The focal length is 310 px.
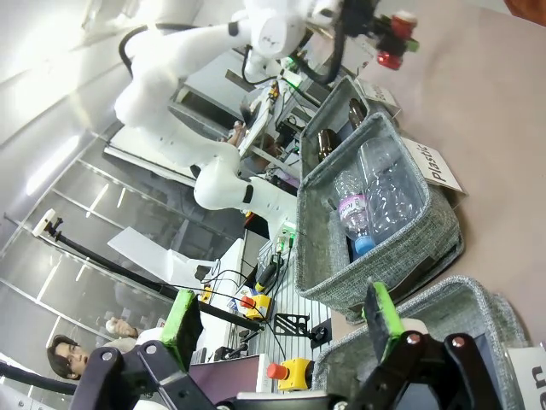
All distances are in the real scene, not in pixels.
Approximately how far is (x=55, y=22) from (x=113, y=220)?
8.129 ft

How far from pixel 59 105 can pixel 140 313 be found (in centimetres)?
258.7

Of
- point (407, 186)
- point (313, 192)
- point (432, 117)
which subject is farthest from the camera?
point (313, 192)

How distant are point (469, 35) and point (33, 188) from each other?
4154mm

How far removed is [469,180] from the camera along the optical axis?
364 mm

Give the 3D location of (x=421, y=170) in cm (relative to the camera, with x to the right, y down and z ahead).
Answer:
(18.6, -5.1, 35.6)

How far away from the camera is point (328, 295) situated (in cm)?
38.0

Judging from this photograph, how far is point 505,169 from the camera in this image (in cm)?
31.3

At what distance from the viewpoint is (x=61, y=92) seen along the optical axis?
273.3cm

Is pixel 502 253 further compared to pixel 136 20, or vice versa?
pixel 136 20

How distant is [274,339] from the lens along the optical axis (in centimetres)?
87.8

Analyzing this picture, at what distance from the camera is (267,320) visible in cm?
95.7

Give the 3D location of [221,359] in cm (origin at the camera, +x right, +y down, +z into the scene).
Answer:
(-16.3, 47.0, 90.4)

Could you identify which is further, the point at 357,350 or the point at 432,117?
the point at 432,117

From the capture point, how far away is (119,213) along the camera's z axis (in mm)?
3705

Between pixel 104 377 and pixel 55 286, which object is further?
pixel 55 286

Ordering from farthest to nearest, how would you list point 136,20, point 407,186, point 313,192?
point 136,20 → point 313,192 → point 407,186

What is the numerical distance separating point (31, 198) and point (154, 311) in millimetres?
2078

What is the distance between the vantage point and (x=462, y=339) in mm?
89

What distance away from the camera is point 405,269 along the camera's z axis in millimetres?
337

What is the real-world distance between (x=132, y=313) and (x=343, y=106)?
10.950 ft

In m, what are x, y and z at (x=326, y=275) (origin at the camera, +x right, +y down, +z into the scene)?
(0.085, 0.102, 0.480)

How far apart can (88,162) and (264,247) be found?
3.62 metres
